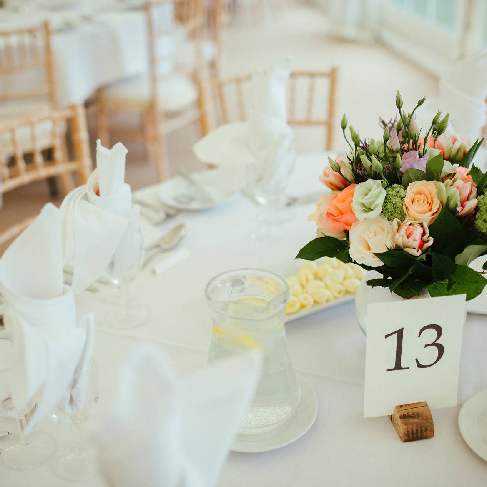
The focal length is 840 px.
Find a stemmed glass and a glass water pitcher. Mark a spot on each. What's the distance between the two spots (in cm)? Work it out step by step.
Stemmed glass: at (5, 404), depth ≈ 100.3 cm
Glass water pitcher: at (259, 331), depth ≈ 100.5 cm
Gap in the image plane ≈ 31.7 cm
Depth gap = 100.5 - 100.3 = 0.2 cm
Distance = sqrt(gap in the image plane^2 + depth gap^2) = sqrt(31.7^2 + 0.2^2) = 31.7 cm
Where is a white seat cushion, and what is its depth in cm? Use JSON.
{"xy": [141, 90], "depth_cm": 319.2}
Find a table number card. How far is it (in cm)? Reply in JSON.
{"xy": [412, 352], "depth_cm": 105.7}
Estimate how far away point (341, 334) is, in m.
1.23
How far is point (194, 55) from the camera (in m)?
3.50
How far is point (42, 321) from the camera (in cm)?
94.8
